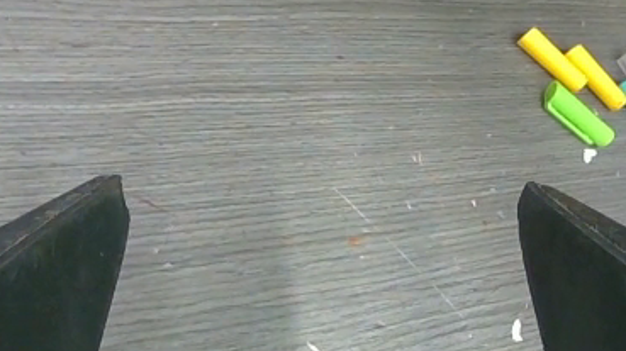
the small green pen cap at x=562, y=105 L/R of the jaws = right
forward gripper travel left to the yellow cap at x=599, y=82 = 15.7 centimeters
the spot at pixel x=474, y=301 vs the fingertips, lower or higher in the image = lower
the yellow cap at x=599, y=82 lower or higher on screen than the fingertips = higher
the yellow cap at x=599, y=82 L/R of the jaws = right
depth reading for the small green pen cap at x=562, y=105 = 33.4 centimeters
